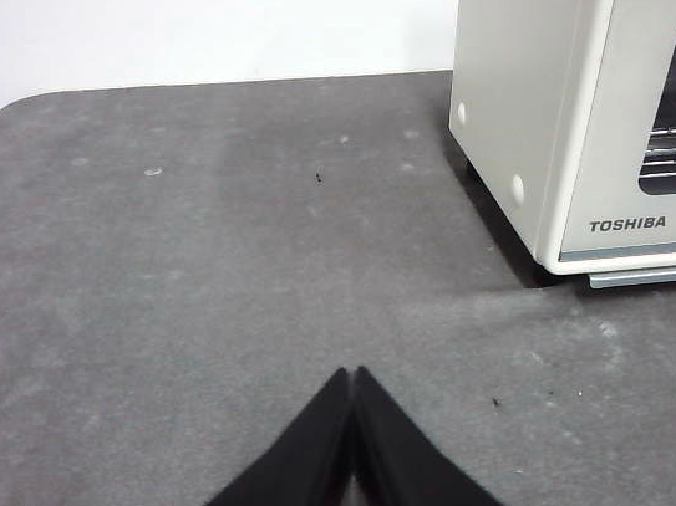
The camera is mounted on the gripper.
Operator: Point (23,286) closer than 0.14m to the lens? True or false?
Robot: false
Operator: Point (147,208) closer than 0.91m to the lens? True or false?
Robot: true
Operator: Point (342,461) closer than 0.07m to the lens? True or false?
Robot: false
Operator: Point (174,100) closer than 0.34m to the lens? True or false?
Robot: false
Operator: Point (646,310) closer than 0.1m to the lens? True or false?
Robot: false
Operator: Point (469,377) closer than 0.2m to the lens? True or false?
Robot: false
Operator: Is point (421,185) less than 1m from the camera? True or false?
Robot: true
